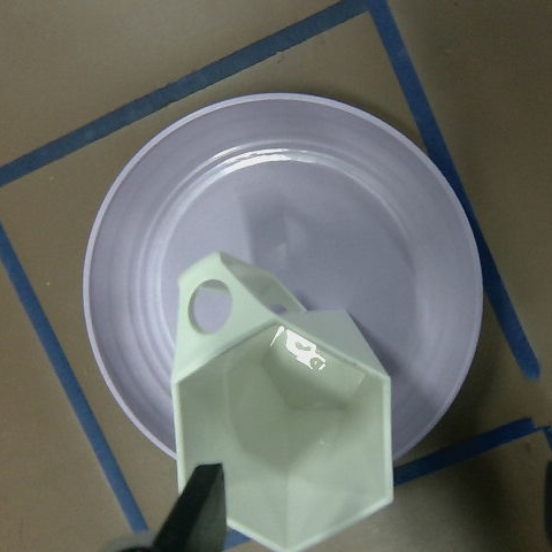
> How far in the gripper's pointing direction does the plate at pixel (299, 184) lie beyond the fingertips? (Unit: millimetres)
The plate at pixel (299, 184) is 138 millimetres ahead.
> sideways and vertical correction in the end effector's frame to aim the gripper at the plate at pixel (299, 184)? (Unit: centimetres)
It's 3.8 centimetres left and 9.4 centimetres up in the gripper's frame.
